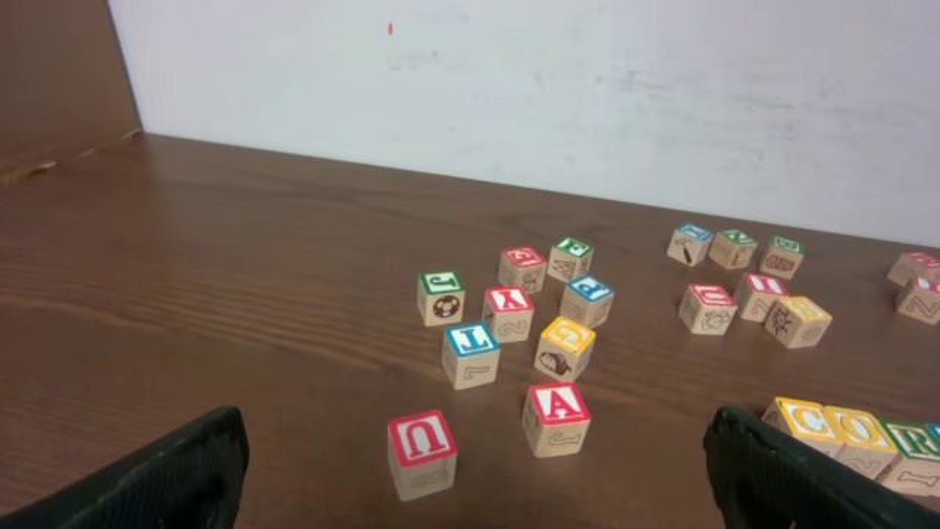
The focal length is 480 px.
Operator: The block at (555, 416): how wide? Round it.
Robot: About 0.04 m.
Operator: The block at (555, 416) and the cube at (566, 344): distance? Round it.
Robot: About 0.06 m.
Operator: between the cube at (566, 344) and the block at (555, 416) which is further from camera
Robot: The cube.
